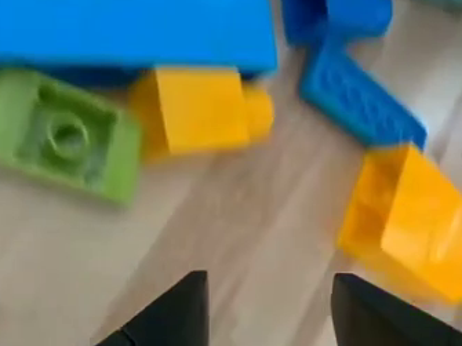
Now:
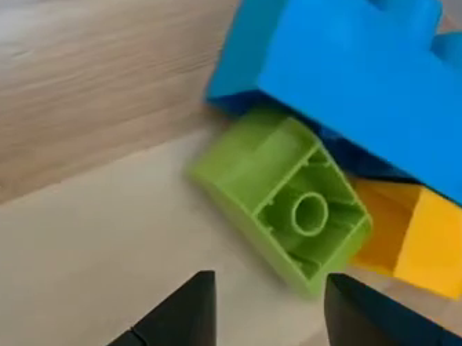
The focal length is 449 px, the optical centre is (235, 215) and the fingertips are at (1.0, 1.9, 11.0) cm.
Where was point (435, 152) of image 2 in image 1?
[153, 38]
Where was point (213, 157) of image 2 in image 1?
out of view
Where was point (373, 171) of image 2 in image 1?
[121, 77]
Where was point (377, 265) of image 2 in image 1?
[161, 151]
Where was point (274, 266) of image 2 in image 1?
[83, 197]
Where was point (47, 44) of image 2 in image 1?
out of view
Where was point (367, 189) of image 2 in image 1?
[134, 92]
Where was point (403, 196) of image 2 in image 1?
[150, 85]
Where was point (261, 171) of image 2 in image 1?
[9, 122]
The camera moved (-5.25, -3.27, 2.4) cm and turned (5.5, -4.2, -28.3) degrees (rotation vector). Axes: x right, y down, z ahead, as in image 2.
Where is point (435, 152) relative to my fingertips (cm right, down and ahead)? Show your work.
Same point in image 1: (153, 38)
Lens distortion: small
Without the rotation = (153, 38) rotated by (-5.5, 4.2, 28.3) degrees = (267, 76)
Parallax in x = 267 - 435 = -168 px
Pixels from centre = 267 - 235 = 32 px
Depth = (focal length * move right - pixels from centre * move ahead) / parallax = (449 * (-5.25) - 32 * 2.4) / (-168) = (-2357.25 - 76.8) / (-168) = -2434.05 / (-168) = 14.5 cm
Right of the camera = (x - centre x) * depth / focal length = (435 - 235) * 14.5 / 449 = 6.5 cm
Down from the camera = (y - centre y) * depth / focal length = (152 - 215) * 14.5 / 449 = -2.0 cm
From the fingertips = (right, down, depth) - fingertips = (6.5, -2.0, 14.5) - (1.0, 1.9, 11.0) = (5.5, -3.9, 3.5) cm
Would the fingertips close on that exact spot? no
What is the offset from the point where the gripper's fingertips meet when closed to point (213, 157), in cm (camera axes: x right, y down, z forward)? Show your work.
Same point in image 1: out of view, so can't triangulate
Depth by eye ≈ 13.5 cm
Right of the camera = (x - centre x) * depth / focal length = (213 - 235) * 13.5 / 449 = -0.7 cm
Down from the camera = (y - centre y) * depth / focal length = (157 - 215) * 13.5 / 449 = -1.7 cm
From the fingertips = (right, down, depth) - fingertips = (-0.7, -1.7, 13.5) - (1.0, 1.9, 11.0) = (-1.7, -3.6, 2.5) cm
Would the fingertips close on that exact spot? no
